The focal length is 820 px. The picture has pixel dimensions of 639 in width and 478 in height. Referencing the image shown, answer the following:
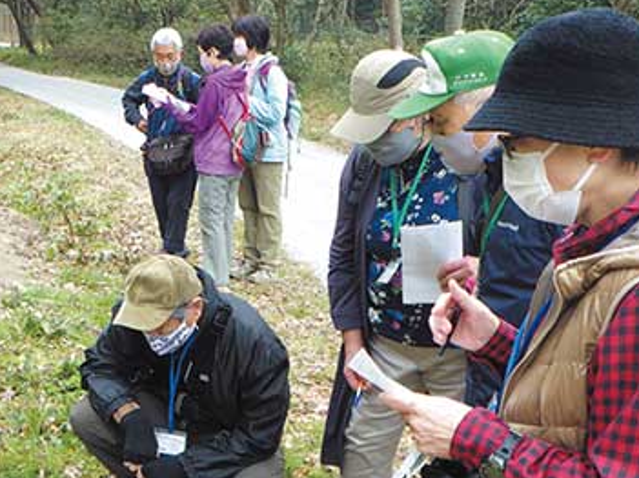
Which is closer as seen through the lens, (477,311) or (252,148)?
(477,311)

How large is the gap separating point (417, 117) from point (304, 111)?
582 inches

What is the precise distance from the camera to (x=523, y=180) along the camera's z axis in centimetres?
170

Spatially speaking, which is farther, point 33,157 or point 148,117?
point 33,157

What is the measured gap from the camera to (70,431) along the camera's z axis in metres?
4.13

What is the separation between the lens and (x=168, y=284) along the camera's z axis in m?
2.88

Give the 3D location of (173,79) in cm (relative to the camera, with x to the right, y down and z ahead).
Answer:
(-112, -122, 626)

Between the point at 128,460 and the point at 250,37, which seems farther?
the point at 250,37

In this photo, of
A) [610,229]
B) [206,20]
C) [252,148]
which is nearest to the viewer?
[610,229]

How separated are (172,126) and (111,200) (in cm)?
302

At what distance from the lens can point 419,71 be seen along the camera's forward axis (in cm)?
292

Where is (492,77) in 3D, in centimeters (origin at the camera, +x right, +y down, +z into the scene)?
(51, -48, 255)

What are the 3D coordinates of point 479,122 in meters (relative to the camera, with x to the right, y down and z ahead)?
(0.31, -0.23, 1.66)

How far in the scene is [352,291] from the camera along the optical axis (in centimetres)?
308

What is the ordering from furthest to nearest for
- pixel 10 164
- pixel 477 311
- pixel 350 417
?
pixel 10 164
pixel 350 417
pixel 477 311

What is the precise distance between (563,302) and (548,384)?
161 mm

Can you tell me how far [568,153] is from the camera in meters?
1.61

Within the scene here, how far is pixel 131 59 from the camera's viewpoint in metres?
26.4

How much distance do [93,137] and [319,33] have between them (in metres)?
16.4

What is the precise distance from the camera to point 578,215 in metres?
1.67

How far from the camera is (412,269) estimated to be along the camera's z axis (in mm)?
2818

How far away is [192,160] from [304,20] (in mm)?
25211

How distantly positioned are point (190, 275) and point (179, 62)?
147 inches
